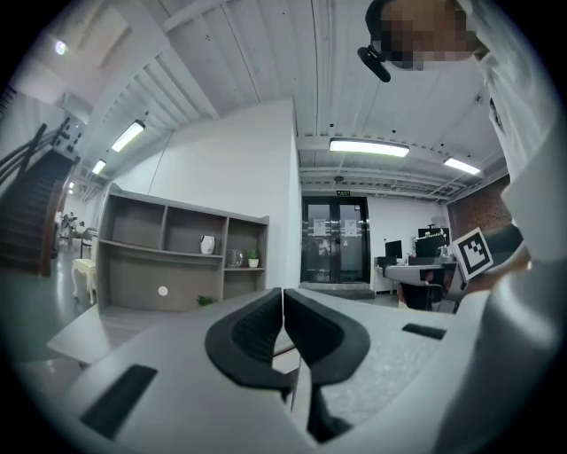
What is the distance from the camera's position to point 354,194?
3481 millimetres

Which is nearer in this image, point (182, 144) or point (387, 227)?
point (182, 144)

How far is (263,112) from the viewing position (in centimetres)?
126.8

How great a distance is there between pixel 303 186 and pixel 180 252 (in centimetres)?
329.1

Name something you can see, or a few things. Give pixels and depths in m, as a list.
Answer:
- cup [206,245]: 0.633 m

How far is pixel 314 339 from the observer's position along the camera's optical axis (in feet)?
0.22

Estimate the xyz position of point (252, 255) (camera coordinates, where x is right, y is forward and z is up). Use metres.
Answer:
(-0.180, 0.795, -0.196)

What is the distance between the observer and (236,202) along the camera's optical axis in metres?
1.05

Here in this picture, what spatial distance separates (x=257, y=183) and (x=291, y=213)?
1.207 ft

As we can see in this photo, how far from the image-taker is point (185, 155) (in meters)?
1.35

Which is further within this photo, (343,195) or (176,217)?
(343,195)

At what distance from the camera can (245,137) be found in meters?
1.21

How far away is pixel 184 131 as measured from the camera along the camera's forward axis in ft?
4.96

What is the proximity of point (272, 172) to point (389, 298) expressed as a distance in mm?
3518

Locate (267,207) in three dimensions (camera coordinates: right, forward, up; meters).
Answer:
(-0.115, 0.997, 0.122)

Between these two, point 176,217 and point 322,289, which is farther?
point 322,289

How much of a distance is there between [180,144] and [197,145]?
428 mm

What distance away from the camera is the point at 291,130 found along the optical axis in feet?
3.73
